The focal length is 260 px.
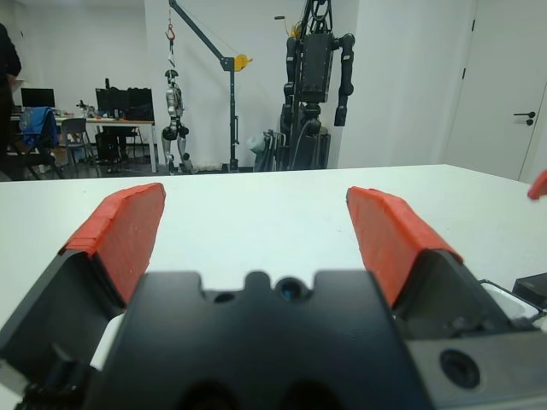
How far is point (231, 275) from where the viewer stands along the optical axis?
0.265 metres

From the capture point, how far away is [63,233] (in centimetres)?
34.9

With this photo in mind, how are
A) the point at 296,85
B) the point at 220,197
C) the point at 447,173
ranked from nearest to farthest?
1. the point at 220,197
2. the point at 447,173
3. the point at 296,85

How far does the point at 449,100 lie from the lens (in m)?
2.789

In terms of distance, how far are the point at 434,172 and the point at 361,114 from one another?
2271 millimetres

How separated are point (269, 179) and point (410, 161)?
9.916 ft

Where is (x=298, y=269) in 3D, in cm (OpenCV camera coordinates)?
(4.4, 5.8, 28.0)

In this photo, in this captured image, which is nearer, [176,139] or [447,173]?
[447,173]

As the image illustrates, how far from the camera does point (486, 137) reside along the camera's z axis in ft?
8.185

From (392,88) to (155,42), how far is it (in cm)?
261.8

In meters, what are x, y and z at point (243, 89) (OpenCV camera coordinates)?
(-0.187, -1.552, 3.148)

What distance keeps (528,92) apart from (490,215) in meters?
2.712

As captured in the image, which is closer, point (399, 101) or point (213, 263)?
point (213, 263)

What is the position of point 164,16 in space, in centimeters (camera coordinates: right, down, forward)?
(-101.3, -215.0, 274.5)

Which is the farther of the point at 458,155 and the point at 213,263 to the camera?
the point at 458,155

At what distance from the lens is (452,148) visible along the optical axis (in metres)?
2.859

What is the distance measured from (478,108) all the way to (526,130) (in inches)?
20.54

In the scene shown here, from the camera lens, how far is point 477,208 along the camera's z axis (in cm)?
48.8

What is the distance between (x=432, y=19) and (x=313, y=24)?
167.5 centimetres

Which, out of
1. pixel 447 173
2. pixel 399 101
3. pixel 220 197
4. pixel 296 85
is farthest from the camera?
pixel 399 101

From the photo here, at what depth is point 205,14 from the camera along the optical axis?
2.808 meters

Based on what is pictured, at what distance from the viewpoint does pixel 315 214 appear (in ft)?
1.412

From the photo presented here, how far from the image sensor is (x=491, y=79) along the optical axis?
2.370 meters
